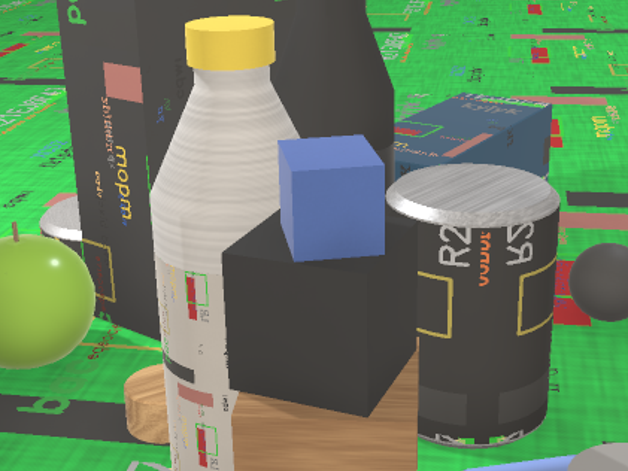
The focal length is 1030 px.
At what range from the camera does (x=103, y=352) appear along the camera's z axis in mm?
546

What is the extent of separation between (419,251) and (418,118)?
22.4cm

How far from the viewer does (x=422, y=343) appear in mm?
440

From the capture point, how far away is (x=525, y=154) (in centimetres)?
64.1

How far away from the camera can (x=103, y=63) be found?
51.5 cm

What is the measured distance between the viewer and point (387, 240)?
28.9 centimetres

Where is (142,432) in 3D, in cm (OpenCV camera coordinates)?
(-7.7, 8.8, 46.2)

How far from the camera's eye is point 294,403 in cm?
29.2

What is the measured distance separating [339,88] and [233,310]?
19.8 cm

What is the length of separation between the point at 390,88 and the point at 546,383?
0.152 meters

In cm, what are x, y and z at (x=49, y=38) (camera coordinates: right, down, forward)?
(-36.8, -27.6, 142.6)

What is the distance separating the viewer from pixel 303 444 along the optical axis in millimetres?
287

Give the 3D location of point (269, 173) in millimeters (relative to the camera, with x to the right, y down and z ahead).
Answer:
(-15, -21, 342)

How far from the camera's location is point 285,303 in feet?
0.922

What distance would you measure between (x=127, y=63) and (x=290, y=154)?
0.246 metres

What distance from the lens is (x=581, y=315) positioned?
0.575m

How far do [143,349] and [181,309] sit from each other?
0.654 ft
